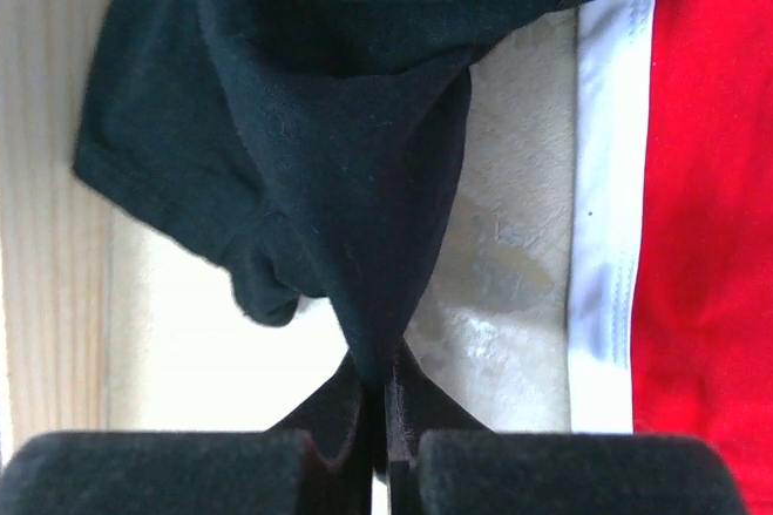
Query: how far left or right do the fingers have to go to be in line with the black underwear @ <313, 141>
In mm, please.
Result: left 15 mm
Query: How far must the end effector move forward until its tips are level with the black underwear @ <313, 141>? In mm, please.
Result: approx. 18 mm
